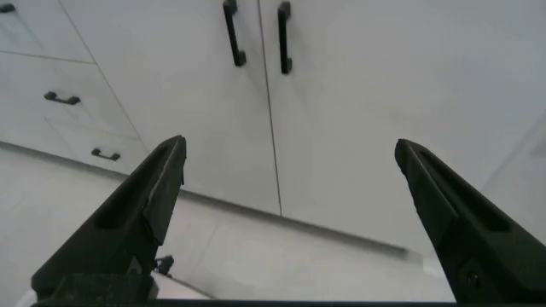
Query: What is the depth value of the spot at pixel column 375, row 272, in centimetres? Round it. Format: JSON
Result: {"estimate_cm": 75}
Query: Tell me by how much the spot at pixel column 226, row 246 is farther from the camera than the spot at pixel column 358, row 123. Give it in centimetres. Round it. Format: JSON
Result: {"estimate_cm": 37}
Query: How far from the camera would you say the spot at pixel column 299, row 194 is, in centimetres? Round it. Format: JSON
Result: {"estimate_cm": 71}
